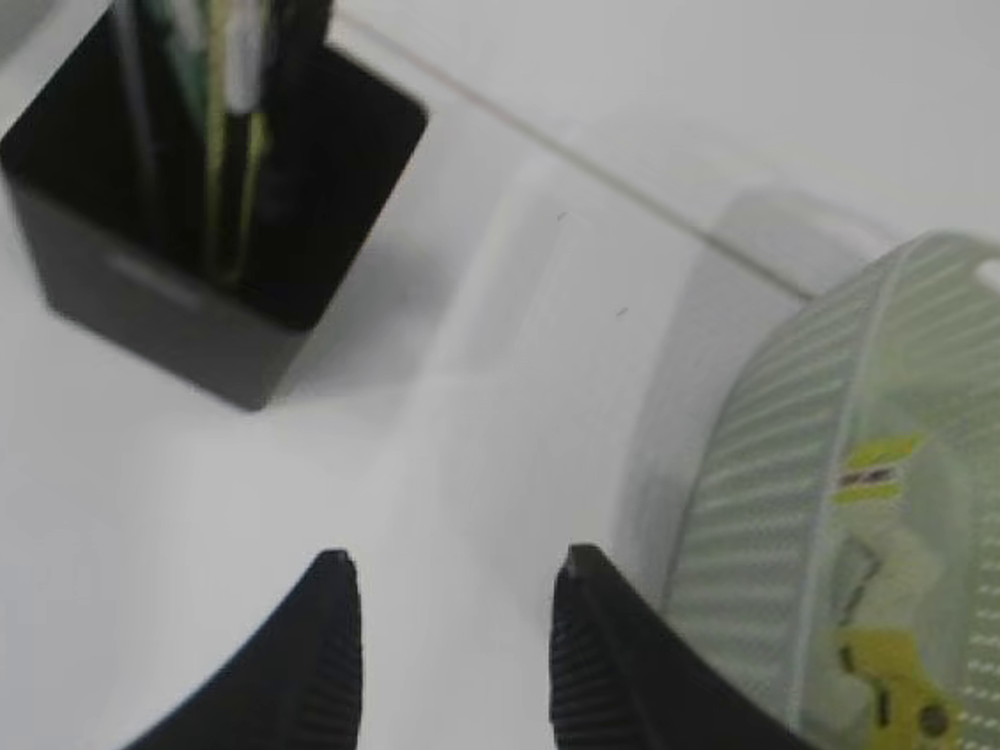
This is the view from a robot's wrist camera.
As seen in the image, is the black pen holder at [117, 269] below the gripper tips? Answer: no
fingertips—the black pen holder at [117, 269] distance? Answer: about 0.125 metres
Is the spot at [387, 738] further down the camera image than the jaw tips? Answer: yes
